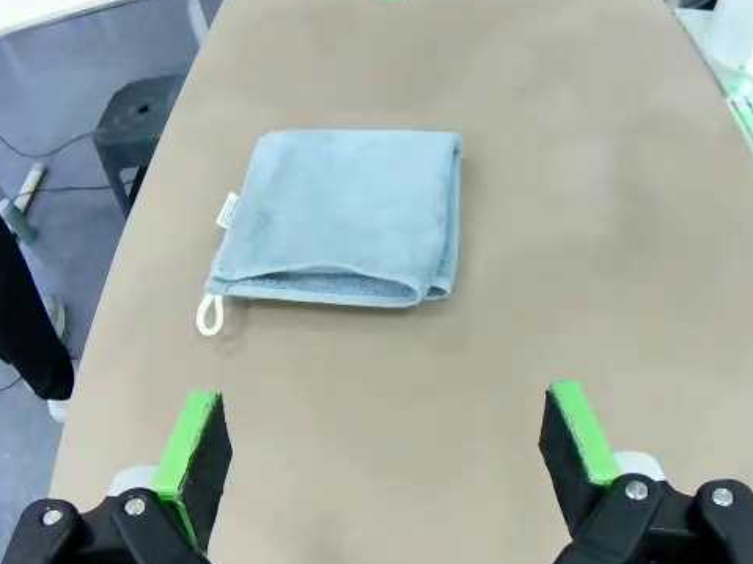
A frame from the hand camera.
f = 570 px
[request] Planning a pinch grasp on the bluish cloth @ column 346, row 219: how wide is it?
1. 19.0 centimetres 2. 32.1 centimetres
[reply] 1
[request] For this photo, is the bluish cloth @ column 346, row 219 or the stool closer to the camera?
1. the stool 2. the bluish cloth
[reply] 2
[request] Give me the direct distance from the bluish cloth @ column 346, row 219 to the stool @ column 137, row 115.
1. 78.7 centimetres 2. 236.0 centimetres 3. 163.6 centimetres 4. 113.5 centimetres
[reply] 4
